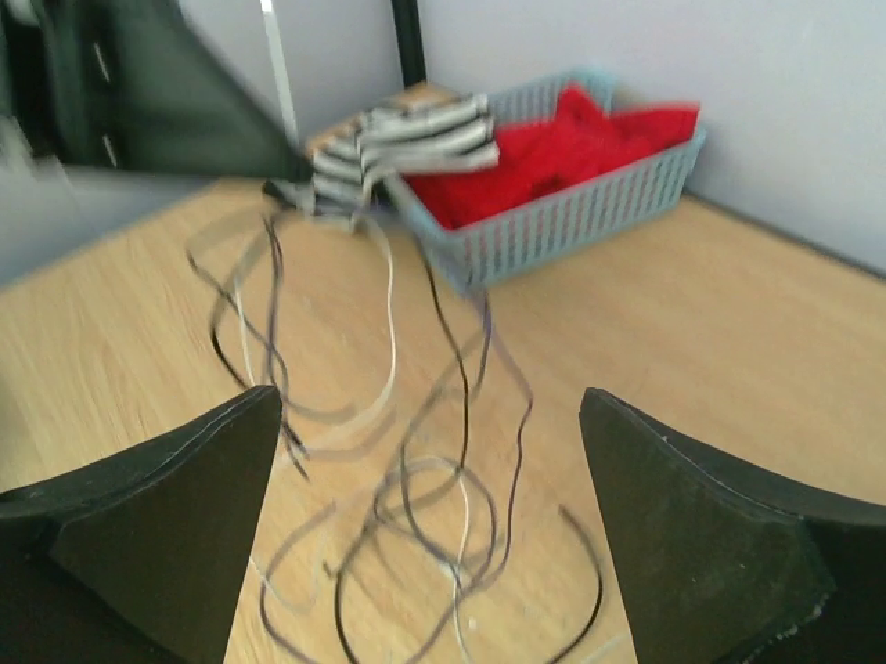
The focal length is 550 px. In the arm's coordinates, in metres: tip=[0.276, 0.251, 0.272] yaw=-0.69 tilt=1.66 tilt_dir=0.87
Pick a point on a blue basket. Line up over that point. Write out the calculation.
Blue basket: pixel (478, 255)
Spot straight below the gripper: (494, 657)
Offset right in the picture ≈ 0.008 m, after correcting for the viewing angle (in raw pixels, the point is left of the landing spot)
Offset up in the picture ≈ 0.306 m
Picture right, in the arm's axes = (cos(yaw), sin(yaw)) = (cos(-0.69), sin(-0.69)) = (0.771, -0.637)
Picture up, in the arm's axes = (-sin(yaw), cos(yaw)) = (0.637, 0.771)
Move = offset right × picture right + offset up × picture up = 0.008 × (0.771, -0.637) + 0.306 × (0.637, 0.771) = (0.201, 0.231) m
Target = tip + move = (0.276, 0.251) + (0.201, 0.231) = (0.477, 0.482) m
Length of the move = √(0.201² + 0.231²) = 0.306 m
Lined up before moving (within 0.02 m)? 0.306 ≥ 0.02, so no
